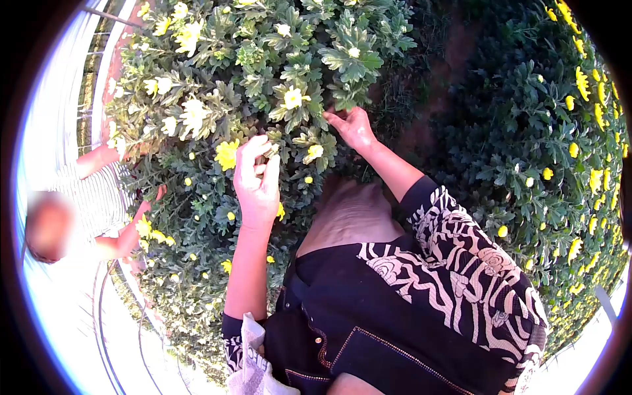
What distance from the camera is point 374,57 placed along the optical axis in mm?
267

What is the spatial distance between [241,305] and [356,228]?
0.271 meters

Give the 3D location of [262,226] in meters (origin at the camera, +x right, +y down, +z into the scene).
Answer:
(-0.102, 0.037, 0.305)

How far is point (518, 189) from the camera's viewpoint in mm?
258

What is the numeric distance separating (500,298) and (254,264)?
0.331m

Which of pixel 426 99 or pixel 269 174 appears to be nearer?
pixel 269 174

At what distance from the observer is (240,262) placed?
296mm

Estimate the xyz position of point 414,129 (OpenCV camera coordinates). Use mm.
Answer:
(476, -400, 980)

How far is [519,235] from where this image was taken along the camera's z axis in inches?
12.25

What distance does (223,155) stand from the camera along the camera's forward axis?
1.257ft

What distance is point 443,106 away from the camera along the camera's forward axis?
820 mm

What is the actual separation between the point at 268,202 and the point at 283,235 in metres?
0.403

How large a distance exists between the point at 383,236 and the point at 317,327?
217 millimetres

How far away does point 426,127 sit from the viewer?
92.6 cm

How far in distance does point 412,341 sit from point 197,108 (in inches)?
18.15

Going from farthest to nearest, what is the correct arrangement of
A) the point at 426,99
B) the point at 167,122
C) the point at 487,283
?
the point at 426,99 → the point at 167,122 → the point at 487,283

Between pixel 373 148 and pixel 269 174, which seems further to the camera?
pixel 373 148

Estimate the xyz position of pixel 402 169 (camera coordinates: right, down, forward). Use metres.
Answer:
(0.145, -0.064, 0.368)

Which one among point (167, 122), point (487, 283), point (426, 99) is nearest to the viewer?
point (487, 283)

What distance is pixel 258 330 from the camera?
0.847 ft

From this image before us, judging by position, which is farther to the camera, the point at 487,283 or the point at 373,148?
the point at 373,148

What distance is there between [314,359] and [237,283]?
0.175 meters

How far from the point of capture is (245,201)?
28.8 centimetres
